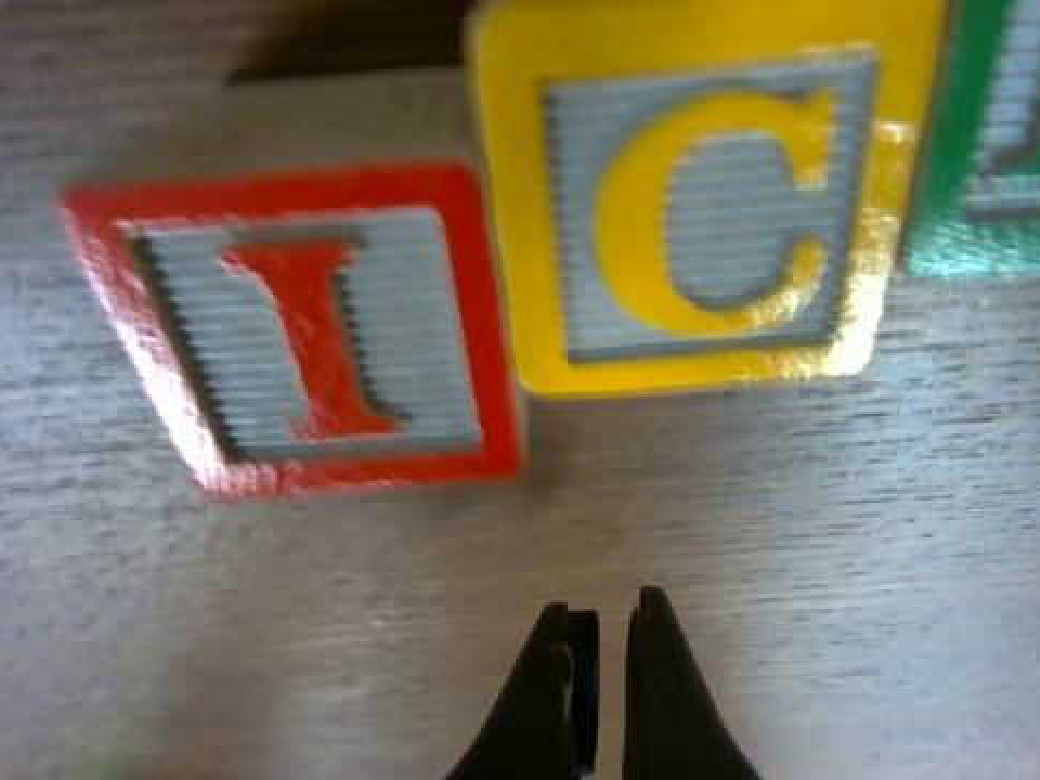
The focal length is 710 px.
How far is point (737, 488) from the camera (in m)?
0.108
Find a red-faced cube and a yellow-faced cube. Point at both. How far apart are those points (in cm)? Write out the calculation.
Red-faced cube: pixel (278, 235), depth: about 5.0 cm
Yellow-faced cube: pixel (703, 122), depth: about 4.8 cm
Offset in the image plane: about 3.1 cm
Depth offset = 5.0 - 4.8 = 0.2 cm
Straight-line distance = sqrt(offset in the image plane^2 + depth offset^2) = sqrt(3.1^2 + 0.2^2) = 3.1 cm
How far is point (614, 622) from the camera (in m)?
0.126
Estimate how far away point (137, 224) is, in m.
0.049
